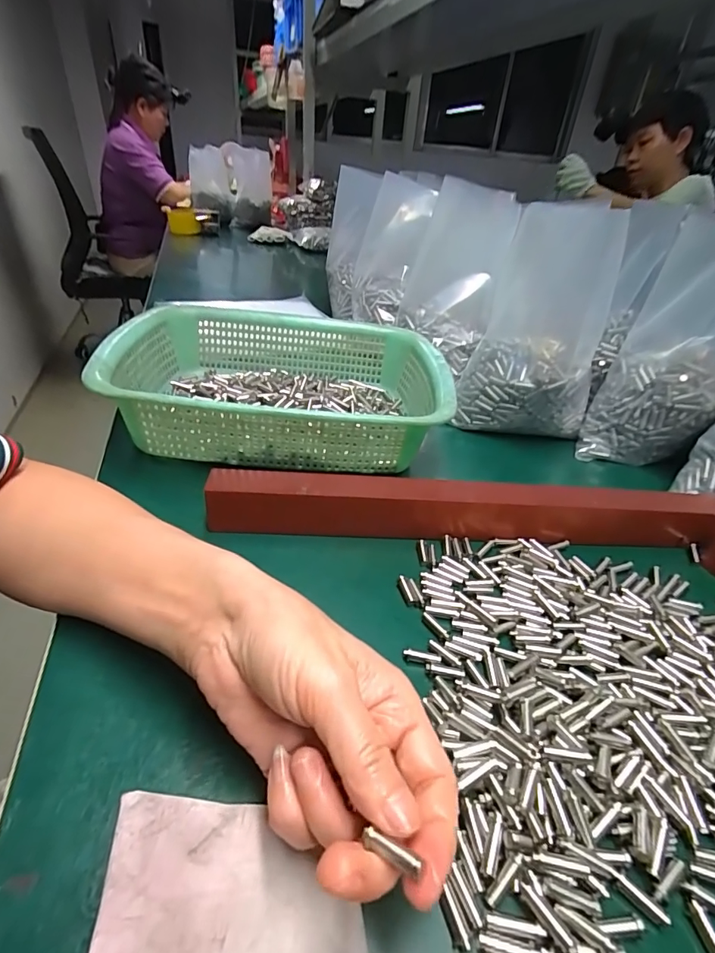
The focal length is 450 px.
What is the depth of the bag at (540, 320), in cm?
48.3
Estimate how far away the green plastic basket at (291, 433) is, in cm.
42.9
